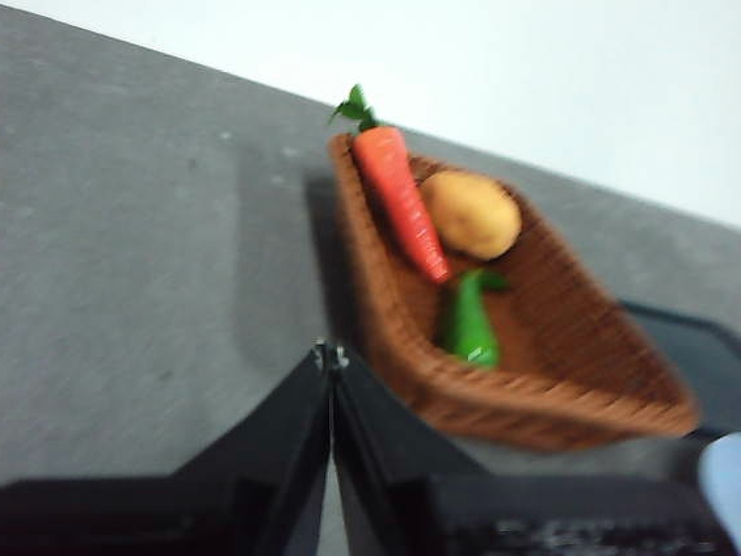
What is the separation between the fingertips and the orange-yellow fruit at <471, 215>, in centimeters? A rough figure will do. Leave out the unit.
37
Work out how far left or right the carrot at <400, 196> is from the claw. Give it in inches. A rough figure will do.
2 to the right
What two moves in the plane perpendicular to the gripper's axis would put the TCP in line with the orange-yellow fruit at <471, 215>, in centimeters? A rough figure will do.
11 to the right; 8 down
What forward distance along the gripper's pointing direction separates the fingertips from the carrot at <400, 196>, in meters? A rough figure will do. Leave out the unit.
0.33
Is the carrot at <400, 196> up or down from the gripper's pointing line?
down
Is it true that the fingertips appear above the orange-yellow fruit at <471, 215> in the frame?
no
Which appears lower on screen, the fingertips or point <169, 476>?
point <169, 476>
